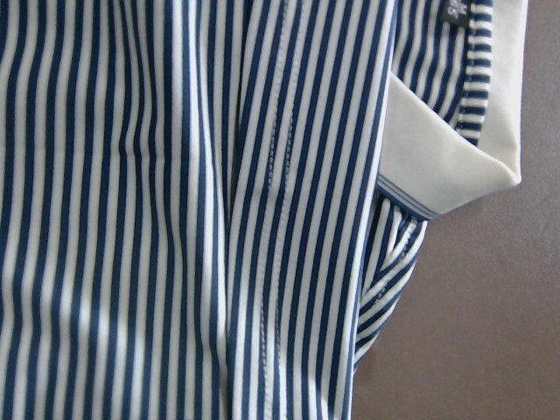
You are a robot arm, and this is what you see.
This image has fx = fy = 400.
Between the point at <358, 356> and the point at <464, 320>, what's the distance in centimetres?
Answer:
5 cm
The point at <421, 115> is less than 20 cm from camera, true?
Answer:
yes
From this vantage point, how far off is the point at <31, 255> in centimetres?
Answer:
14 cm
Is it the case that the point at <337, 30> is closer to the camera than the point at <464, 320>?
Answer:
yes
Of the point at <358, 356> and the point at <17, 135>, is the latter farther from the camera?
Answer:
no
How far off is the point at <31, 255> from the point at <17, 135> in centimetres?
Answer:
4 cm
